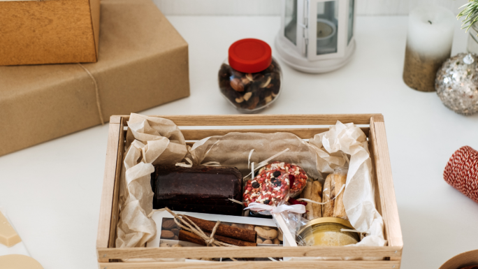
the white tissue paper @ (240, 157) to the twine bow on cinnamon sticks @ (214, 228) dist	11.3 cm
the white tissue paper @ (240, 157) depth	107.9 cm
